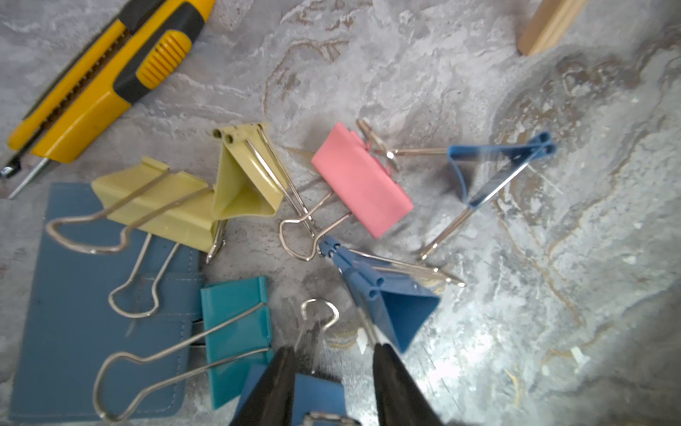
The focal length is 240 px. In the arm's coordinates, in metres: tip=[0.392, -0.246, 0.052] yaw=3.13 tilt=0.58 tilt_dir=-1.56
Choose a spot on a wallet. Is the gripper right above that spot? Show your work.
Wallet: pixel (74, 329)
Spot straight below the gripper: (335, 323)
Error right in the image ≈ -0.123 m
Error up in the image ≈ 0.004 m
Image right, in the arm's axes = (cos(yaw), sin(yaw)) = (cos(3.13), sin(3.13)) = (-1.000, 0.012)
Image up, in the arm's axes = (-sin(yaw), cos(yaw)) = (-0.012, -1.000)
Move = error right × image right + error up × image up = -0.123 × (-1.000, 0.012) + 0.004 × (-0.012, -1.000) = (0.123, -0.005) m
Target = tip + move = (0.392, -0.246) + (0.123, -0.005) = (0.515, -0.251) m
Distance to move = √(0.123² + (-0.005)²) = 0.123 m
Lined up (within 0.02 m)? 0.123 ≥ 0.02, so no
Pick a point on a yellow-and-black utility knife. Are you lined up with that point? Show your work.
Yellow-and-black utility knife: pixel (140, 46)
Spot straight below the gripper: (335, 323)
Error right in the image ≈ -0.102 m
Error up in the image ≈ 0.137 m
Image right, in the arm's axes = (cos(yaw), sin(yaw)) = (cos(3.13), sin(3.13)) = (-1.000, 0.012)
Image up, in the arm's axes = (-sin(yaw), cos(yaw)) = (-0.012, -1.000)
Move = error right × image right + error up × image up = -0.102 × (-1.000, 0.012) + 0.137 × (-0.012, -1.000) = (0.100, -0.138) m
Target = tip + move = (0.392, -0.246) + (0.100, -0.138) = (0.492, -0.384) m
Distance to move = √(0.100² + (-0.138)²) = 0.170 m
Lined up (within 0.02 m)? 0.170 ≥ 0.02, so no
